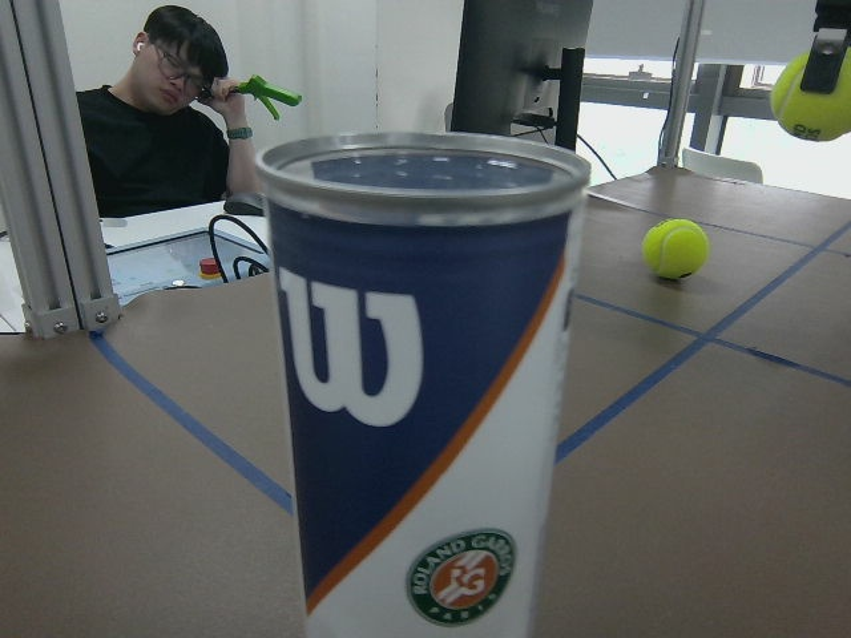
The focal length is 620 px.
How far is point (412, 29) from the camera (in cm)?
231.4
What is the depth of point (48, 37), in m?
0.439
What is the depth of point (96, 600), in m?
0.281
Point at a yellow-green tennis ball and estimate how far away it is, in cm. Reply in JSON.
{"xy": [674, 246], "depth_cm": 66.0}
